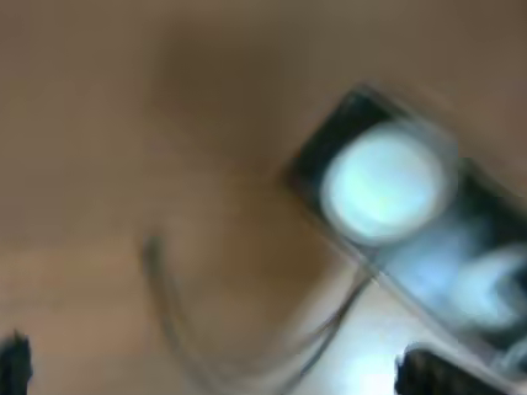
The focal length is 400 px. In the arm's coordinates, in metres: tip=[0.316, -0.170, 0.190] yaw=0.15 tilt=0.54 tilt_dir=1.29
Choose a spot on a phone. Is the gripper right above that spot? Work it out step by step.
Phone: pixel (419, 234)
Where the gripper would land: (153, 277)
Gap right in the picture ≈ 0.126 m
Gap up in the picture ≈ 0.032 m
Picture right, in the arm's axes = (cos(yaw), sin(yaw)) = (cos(0.15), sin(0.15)) = (0.989, 0.149)
Picture up, in the arm's axes = (-sin(yaw), cos(yaw)) = (-0.149, 0.989)
Move = gap right * picture right + gap up * picture up = 0.126 * (0.989, 0.149) + 0.032 * (-0.149, 0.989) = (0.120, 0.050) m
Goal = tip + move = (0.316, -0.170) + (0.120, 0.050) = (0.436, -0.120) m
Distance to move = sqrt(0.120^2 + 0.050^2) = 0.130 m
Lined up (within 0.02 m)? 0.130 >= 0.02, so no
